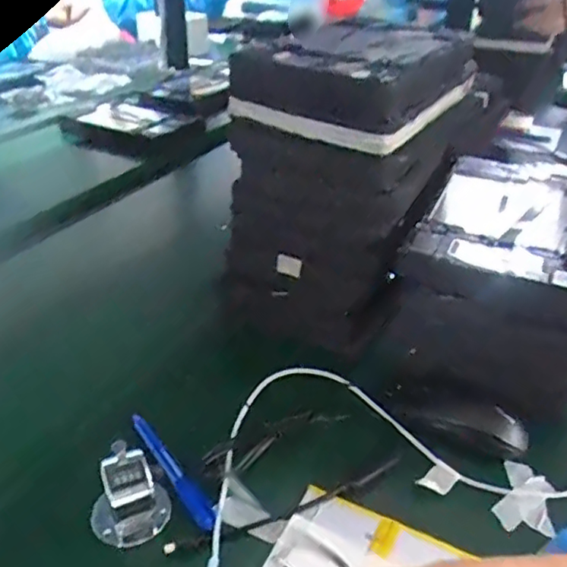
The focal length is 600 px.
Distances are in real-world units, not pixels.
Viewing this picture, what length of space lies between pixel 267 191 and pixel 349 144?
0.100 metres

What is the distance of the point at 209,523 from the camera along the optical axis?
1.375 ft

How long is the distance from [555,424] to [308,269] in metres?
0.248

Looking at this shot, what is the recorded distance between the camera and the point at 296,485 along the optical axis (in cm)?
50.9

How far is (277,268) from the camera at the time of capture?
57.7cm

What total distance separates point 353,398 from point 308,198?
0.592 feet

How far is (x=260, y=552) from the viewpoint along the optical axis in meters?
0.408

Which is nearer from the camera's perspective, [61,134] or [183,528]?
[183,528]

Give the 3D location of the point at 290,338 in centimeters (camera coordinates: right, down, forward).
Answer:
(0.7, 5.5, 59.9)

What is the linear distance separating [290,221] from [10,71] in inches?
47.49

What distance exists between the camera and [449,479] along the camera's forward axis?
45.4cm

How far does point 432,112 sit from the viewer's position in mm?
519

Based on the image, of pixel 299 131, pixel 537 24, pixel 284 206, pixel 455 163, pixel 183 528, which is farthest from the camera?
pixel 537 24

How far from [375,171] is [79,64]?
1.288 metres

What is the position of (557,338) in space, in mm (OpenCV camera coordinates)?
(211, 42, 458)

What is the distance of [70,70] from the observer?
4.749ft

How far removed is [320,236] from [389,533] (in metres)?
0.253

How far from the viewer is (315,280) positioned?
1.851 feet

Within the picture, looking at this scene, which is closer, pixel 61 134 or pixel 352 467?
pixel 352 467

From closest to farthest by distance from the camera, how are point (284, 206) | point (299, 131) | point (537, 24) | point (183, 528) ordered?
point (183, 528)
point (299, 131)
point (284, 206)
point (537, 24)

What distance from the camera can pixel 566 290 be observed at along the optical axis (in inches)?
17.49

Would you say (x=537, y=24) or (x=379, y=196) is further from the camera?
(x=537, y=24)

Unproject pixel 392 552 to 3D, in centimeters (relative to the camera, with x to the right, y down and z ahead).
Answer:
(7.4, 18.2, 40.4)
